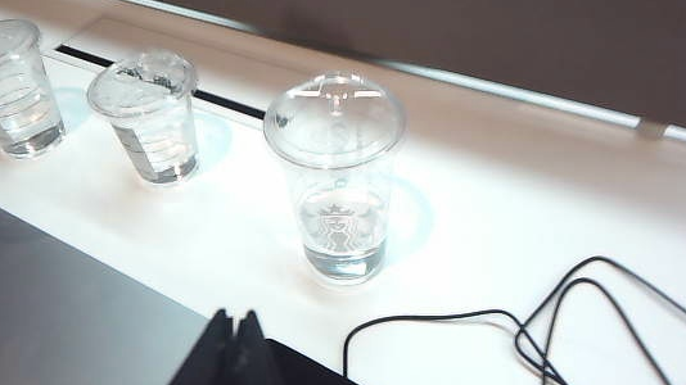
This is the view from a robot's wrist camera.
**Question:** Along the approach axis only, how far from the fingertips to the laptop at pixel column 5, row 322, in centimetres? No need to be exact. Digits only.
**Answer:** 22

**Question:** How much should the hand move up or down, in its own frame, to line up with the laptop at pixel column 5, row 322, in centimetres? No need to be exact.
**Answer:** down 28

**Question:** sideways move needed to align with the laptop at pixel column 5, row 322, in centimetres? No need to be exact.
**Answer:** left 21

